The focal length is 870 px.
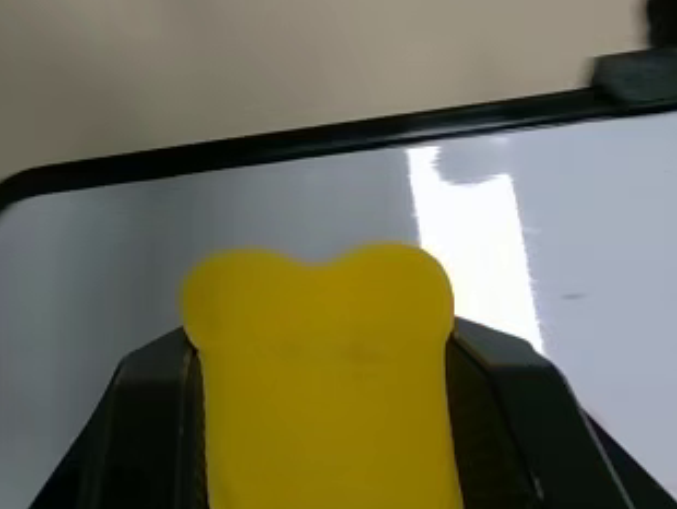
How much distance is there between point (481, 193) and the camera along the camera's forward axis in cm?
12.0

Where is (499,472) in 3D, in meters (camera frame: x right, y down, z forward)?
(0.013, 0.019, 0.075)

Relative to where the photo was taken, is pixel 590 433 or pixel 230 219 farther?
pixel 230 219

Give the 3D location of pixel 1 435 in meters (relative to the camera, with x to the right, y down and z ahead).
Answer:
(-0.044, 0.024, 0.109)

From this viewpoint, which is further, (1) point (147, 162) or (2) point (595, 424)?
(1) point (147, 162)

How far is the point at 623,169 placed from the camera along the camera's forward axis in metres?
0.121

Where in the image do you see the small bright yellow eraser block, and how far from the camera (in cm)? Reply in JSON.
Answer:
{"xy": [330, 499], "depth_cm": 8.1}

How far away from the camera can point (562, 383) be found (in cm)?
8.1

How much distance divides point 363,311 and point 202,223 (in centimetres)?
3.8

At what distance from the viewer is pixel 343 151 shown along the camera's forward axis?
0.122 metres

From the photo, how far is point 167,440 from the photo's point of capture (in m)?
0.075

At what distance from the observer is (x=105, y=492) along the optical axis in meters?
0.068

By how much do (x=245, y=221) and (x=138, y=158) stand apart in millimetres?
18

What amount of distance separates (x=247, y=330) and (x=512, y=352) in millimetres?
26

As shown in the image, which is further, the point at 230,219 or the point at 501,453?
the point at 230,219

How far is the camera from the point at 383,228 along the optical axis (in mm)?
118

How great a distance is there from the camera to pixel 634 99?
0.123 metres

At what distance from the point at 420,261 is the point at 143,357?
3.1 centimetres
